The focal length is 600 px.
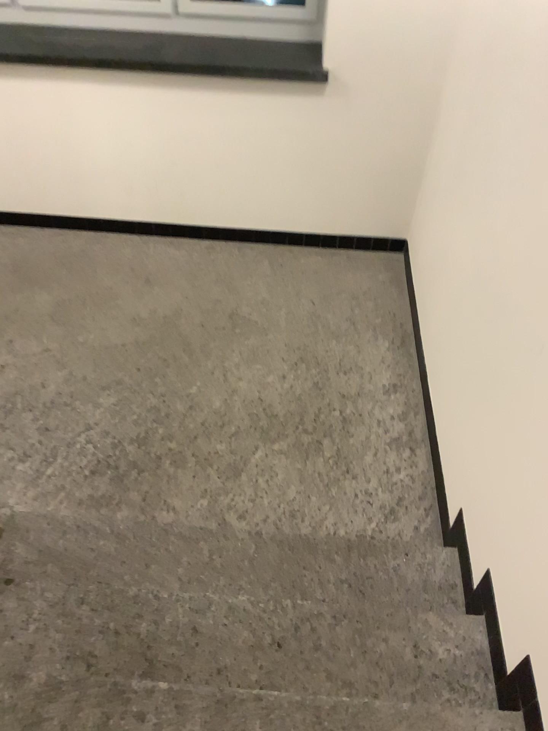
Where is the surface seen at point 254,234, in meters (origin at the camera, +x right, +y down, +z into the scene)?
(-0.11, -0.73, 3.54)

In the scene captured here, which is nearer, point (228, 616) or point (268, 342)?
point (228, 616)

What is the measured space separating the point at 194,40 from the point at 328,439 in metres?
2.10

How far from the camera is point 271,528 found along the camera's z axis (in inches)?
86.9

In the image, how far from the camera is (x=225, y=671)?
1.57 metres

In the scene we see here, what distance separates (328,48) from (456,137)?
2.58 feet

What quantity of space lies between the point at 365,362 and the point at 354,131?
118cm

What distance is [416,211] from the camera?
10.6 feet

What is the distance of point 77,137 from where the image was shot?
319 centimetres

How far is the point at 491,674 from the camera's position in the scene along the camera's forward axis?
162 cm

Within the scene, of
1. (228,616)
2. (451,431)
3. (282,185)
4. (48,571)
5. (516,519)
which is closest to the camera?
(516,519)

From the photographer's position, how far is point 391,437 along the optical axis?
262 centimetres

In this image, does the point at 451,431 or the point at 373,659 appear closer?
the point at 373,659

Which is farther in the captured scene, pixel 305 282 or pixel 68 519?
pixel 305 282

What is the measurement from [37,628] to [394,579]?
1102 millimetres

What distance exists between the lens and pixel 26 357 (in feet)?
9.49

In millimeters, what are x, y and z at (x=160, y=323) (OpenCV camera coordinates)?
(-580, -180, 3096)

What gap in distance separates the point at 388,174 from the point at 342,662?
8.01 ft

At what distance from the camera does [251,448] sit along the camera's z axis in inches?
101

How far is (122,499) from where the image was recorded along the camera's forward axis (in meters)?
2.34

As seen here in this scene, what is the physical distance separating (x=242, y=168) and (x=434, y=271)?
1219 millimetres

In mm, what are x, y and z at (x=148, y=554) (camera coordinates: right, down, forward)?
(-419, 659, 2029)

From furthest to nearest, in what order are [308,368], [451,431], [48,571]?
[308,368] > [451,431] > [48,571]
